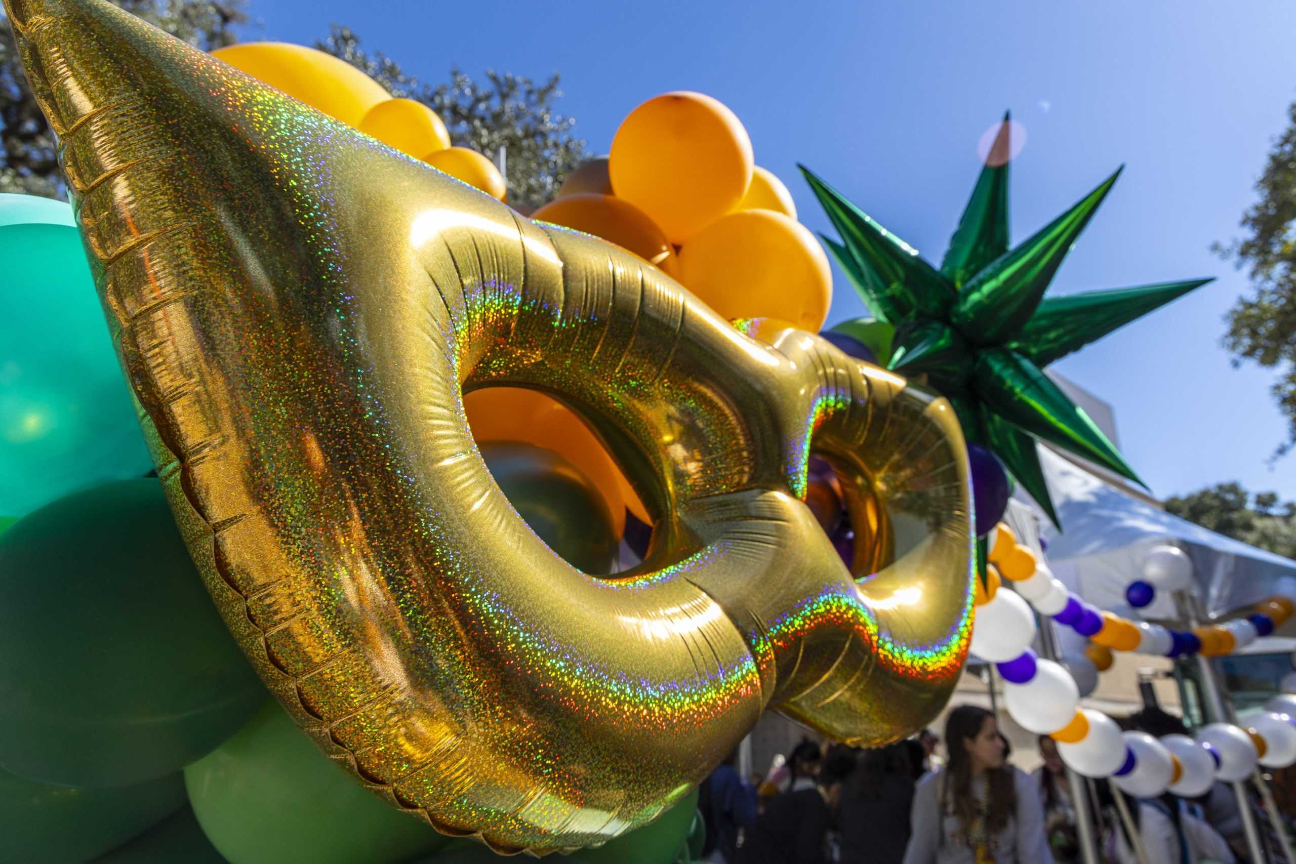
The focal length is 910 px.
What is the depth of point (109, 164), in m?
0.584
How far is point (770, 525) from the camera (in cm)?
84.5
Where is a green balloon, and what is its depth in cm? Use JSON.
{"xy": [556, 503], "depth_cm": 91.7}
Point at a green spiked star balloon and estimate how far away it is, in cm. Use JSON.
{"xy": [991, 318], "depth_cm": 132.5}
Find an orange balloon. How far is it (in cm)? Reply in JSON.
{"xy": [309, 77], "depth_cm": 111.8}
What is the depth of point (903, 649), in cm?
93.3
